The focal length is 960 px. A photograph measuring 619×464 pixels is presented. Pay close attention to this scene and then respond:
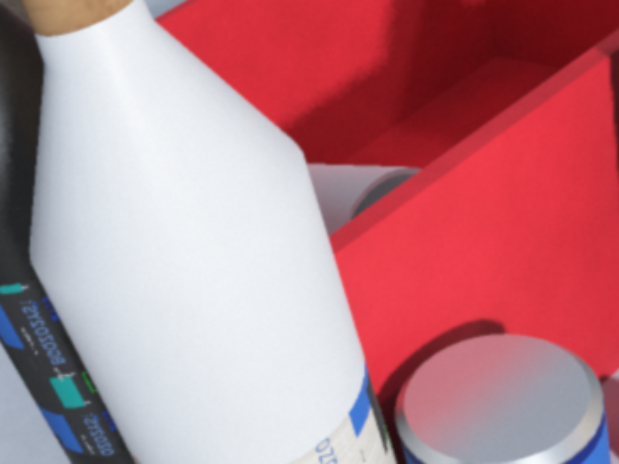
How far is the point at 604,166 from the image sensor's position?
1.454 ft

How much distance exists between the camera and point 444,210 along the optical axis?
1.262 ft

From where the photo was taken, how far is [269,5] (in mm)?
658

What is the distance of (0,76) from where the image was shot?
387 mm

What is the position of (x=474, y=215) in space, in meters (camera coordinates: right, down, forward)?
(0.066, -0.006, 0.397)

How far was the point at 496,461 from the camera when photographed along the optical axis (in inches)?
13.20

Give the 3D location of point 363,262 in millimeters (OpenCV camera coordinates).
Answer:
(20, 11, 365)

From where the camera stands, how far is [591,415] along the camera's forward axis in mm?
344

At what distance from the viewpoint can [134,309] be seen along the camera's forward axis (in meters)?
0.257

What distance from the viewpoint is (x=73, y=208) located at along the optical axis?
256 mm

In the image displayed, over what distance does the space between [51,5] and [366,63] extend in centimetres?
50.6

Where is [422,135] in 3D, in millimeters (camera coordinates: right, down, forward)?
(84, -72, 744)

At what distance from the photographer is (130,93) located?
249 millimetres
